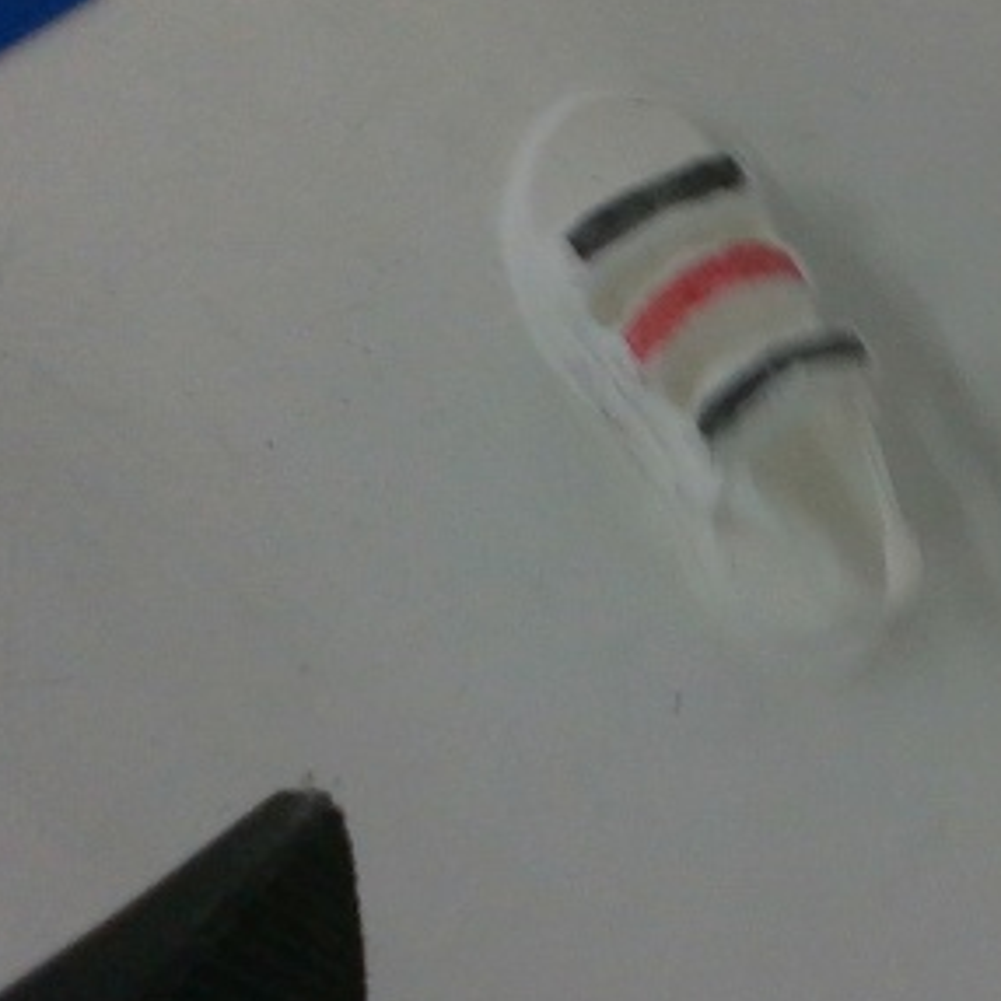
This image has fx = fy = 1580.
69 millimetres wide hole, the shoe pass or not
(yes/no)

Yes.

Find the depth of the shoe. In millimeters, please. Say it as you would aloud.

Three hundred eight millimetres.

Okay, and how long is the shoe? In millimeters, please. Say it as you would aloud.

One hundred twenty-seven millimetres.

